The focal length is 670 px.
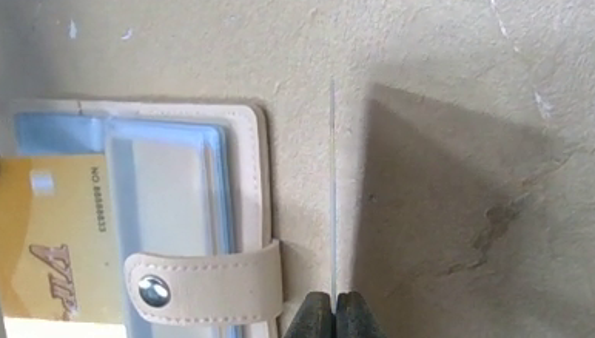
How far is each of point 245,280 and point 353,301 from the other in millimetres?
62

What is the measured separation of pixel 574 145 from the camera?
5.36 inches

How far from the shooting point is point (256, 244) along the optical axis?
0.202 m

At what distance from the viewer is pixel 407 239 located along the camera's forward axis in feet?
0.557

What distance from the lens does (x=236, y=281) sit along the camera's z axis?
187mm

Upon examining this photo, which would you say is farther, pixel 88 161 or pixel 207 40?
pixel 88 161

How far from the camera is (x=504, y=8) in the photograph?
0.470 feet

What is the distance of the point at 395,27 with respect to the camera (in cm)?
16.3

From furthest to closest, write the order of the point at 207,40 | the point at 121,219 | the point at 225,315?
the point at 121,219 → the point at 207,40 → the point at 225,315

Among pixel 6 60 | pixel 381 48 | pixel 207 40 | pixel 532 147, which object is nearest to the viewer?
pixel 532 147

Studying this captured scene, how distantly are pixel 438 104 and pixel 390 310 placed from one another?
2.25 inches

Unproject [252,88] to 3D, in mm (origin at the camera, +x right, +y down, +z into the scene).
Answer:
(-13, -23, 202)

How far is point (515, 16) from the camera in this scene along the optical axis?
14.2cm

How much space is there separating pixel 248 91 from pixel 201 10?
0.102ft

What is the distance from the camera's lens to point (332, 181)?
7.28 inches

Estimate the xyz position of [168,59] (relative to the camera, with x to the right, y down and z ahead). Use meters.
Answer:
(-0.042, -0.035, 0.227)

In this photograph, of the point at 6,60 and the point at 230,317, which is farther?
the point at 6,60

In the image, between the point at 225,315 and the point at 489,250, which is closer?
the point at 489,250

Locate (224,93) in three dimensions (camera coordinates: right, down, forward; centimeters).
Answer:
(-2.2, -2.3, 21.1)

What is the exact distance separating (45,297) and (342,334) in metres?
0.193

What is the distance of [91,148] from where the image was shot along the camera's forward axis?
0.258 meters

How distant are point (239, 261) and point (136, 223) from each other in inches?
2.51
